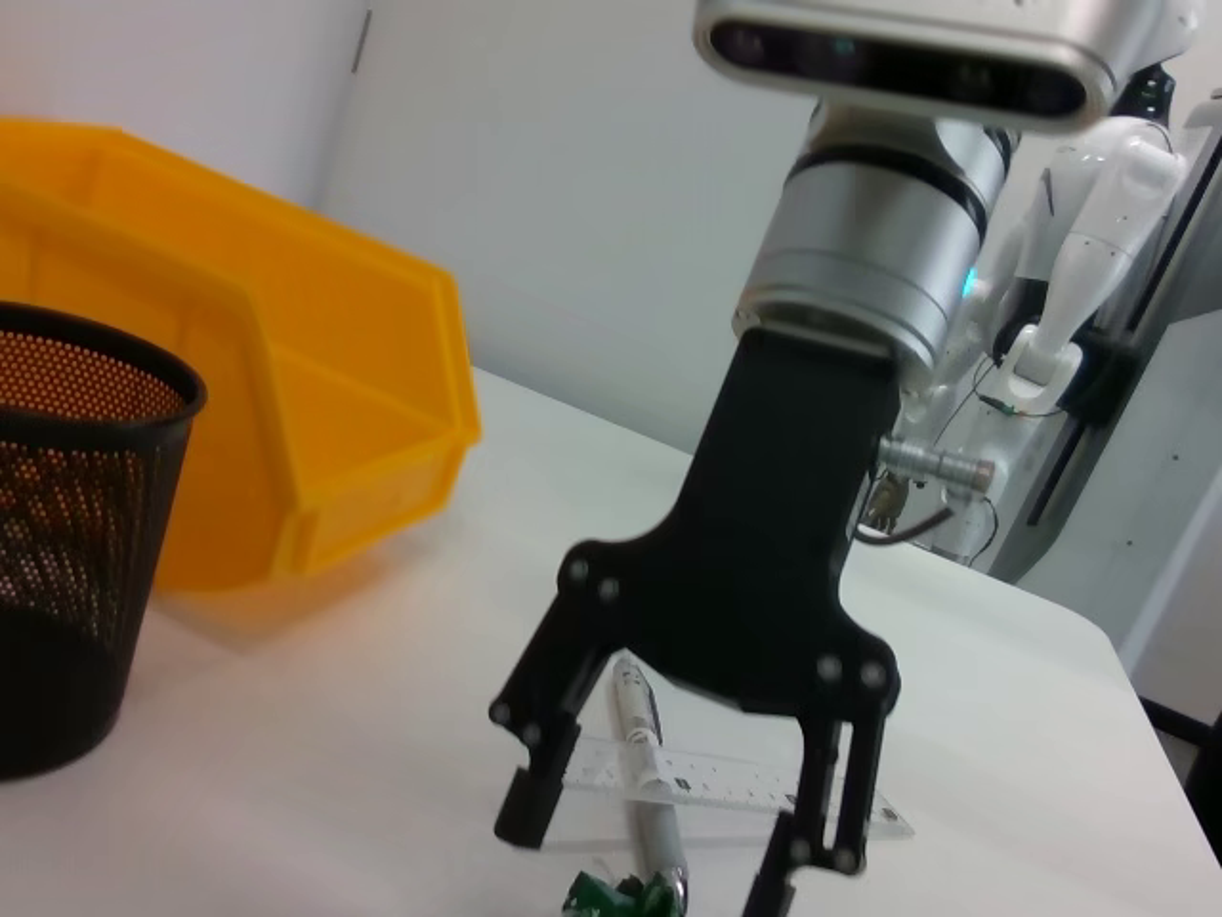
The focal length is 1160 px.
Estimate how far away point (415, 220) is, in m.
0.849
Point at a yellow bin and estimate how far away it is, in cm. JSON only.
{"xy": [337, 428], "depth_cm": 50.6}
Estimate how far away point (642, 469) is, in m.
0.742
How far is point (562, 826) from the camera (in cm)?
36.8
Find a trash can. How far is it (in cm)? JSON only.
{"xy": [107, 476], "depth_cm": 28.5}
